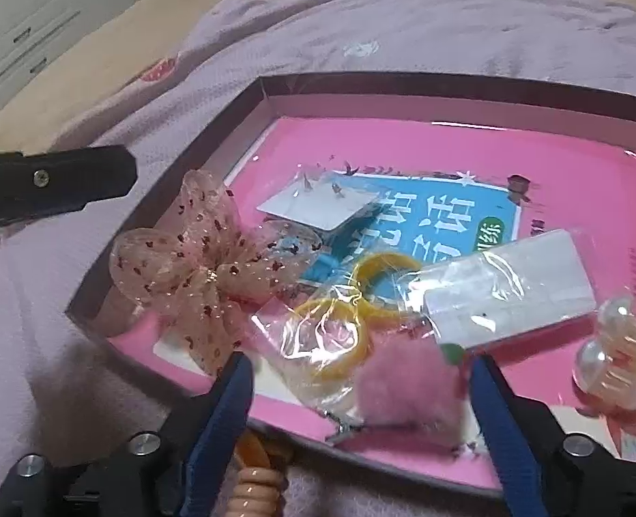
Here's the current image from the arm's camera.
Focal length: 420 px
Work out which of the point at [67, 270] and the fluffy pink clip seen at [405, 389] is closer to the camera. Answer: That's the fluffy pink clip seen at [405, 389].
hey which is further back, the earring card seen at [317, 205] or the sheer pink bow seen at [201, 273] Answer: That would be the earring card.
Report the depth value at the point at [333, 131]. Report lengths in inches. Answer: The camera is 11.6 in from the point at [333, 131].
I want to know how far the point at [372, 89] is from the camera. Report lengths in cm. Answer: Close to 27.7 cm.
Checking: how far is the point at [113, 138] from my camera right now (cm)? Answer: Depth: 37.0 cm.
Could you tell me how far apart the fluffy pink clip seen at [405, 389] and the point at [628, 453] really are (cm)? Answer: Straight line: 9.7 cm.
